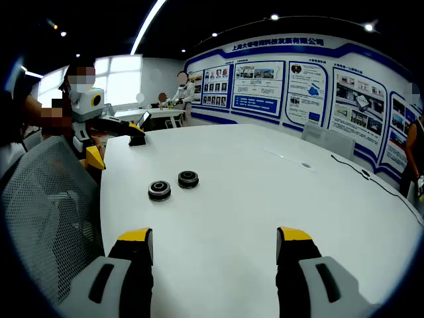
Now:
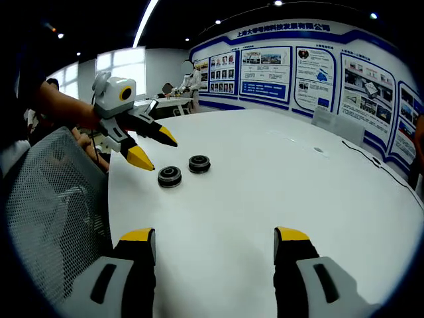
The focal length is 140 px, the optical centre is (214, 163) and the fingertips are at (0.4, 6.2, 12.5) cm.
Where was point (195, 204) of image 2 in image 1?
[184, 218]
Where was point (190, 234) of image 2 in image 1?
[179, 246]
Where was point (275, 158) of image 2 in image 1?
[262, 175]
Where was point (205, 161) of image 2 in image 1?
[193, 177]
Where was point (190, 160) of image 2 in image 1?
[179, 175]
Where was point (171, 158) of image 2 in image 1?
[161, 172]
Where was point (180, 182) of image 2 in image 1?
[170, 197]
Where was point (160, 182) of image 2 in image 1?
[150, 196]
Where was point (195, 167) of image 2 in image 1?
[184, 183]
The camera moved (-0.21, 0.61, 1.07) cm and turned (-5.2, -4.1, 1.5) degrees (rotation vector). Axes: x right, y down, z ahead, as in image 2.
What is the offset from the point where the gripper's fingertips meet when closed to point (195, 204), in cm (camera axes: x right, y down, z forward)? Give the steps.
Match in image 1: (184, 218)
Lens distortion: small
Without the rotation = (184, 218) rotated by (5.2, 4.1, -1.5) degrees = (196, 204)
Parallax in x = 196 - 195 = 1 px, too small to triangulate
Depth by eye ≈ 20.0 cm
Right of the camera ≈ -2.8 cm
Down from the camera ≈ 6.0 cm
From the fingertips = (right, down, depth) - fingertips = (-2.8, 6.0, 20.0) - (0.4, 6.2, 12.5) = (-3.2, -0.2, 7.5) cm
Would the fingertips close on that exact spot? no
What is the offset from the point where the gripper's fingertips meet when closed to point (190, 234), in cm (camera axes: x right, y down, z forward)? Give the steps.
Match in image 1: (179, 246)
Lens distortion: too large to triangulate
Depth by eye ≈ 15.5 cm
Right of the camera ≈ -3.0 cm
Down from the camera ≈ 8.6 cm
From the fingertips = (right, down, depth) - fingertips = (-3.0, 8.6, 15.5) - (0.4, 6.2, 12.5) = (-3.4, 2.4, 3.0) cm
Would the fingertips close on that exact spot? no
